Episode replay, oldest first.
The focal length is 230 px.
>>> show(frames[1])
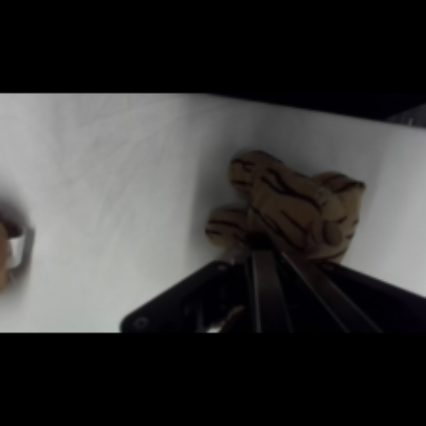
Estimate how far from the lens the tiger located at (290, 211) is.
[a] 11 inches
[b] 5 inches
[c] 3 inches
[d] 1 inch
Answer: b
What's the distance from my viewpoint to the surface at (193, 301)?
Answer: 4 inches.
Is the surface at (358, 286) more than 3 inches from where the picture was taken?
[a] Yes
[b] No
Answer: a
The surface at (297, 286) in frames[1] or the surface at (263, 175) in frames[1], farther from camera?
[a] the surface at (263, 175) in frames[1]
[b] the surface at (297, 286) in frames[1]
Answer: a
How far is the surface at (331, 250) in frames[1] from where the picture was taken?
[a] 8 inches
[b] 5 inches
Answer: b
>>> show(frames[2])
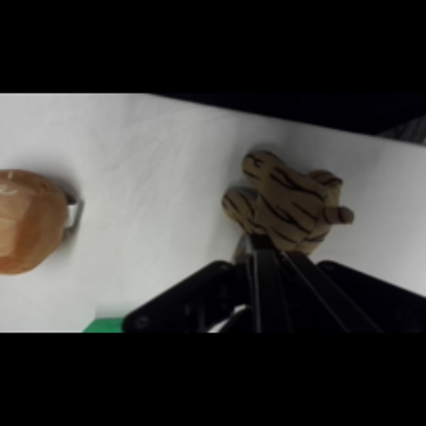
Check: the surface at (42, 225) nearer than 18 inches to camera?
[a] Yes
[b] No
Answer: a
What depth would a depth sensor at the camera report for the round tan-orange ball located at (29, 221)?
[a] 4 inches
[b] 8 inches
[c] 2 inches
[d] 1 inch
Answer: b
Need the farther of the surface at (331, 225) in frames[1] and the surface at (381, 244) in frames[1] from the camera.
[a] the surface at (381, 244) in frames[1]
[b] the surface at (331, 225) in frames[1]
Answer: a
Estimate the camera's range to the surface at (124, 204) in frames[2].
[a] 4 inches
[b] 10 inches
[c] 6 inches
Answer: b
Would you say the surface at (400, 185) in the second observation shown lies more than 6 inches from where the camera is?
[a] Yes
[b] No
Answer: a
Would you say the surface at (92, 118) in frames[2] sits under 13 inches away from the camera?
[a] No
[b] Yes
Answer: b
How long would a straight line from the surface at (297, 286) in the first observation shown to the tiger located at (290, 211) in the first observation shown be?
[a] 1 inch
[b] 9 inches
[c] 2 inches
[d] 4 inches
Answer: c
